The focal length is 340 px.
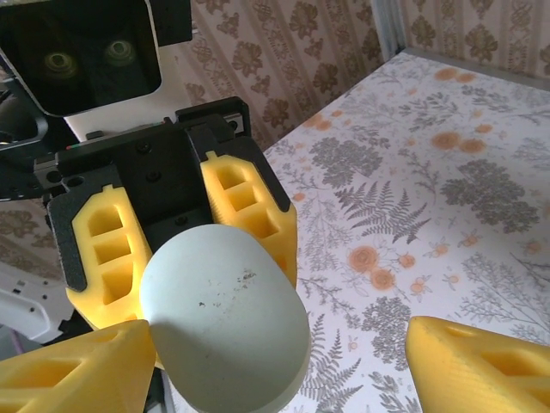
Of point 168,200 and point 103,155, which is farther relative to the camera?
point 168,200

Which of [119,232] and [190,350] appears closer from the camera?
[190,350]

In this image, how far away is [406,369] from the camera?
1.163 ft

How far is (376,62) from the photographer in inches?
32.00

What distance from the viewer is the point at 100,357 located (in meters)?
0.069

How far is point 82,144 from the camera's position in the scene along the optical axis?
14.1cm

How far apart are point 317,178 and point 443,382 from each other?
1.752 feet

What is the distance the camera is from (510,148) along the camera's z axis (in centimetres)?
46.8

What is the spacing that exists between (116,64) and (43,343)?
43.5cm

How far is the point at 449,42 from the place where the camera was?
667mm

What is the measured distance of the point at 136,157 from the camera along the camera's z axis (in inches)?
5.73

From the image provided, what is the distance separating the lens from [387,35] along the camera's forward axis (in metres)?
0.770

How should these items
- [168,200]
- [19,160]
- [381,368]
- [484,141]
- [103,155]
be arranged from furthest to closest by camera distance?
[484,141] → [381,368] → [19,160] → [168,200] → [103,155]

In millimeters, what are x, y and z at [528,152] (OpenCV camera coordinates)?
(341, -73, 452)

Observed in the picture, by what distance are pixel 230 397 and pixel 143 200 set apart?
102mm

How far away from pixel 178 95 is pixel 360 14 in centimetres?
72.0

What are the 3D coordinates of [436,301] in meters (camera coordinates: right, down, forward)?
(0.184, 0.110, 0.384)

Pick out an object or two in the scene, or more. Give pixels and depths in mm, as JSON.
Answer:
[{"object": "case", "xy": [223, 318], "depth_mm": 88}]
